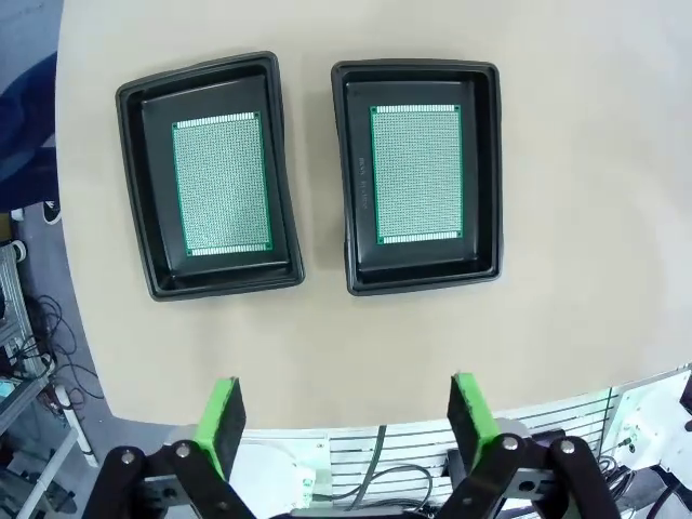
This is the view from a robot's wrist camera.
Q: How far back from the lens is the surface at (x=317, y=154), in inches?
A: About 12.5 in.
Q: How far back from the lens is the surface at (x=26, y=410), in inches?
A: About 55.0 in.
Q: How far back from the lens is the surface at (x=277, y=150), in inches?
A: About 11.3 in.
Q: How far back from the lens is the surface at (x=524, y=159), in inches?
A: About 13.0 in.
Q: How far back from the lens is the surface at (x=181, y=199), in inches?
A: About 12.6 in.
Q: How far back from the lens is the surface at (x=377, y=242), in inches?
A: About 13.5 in.
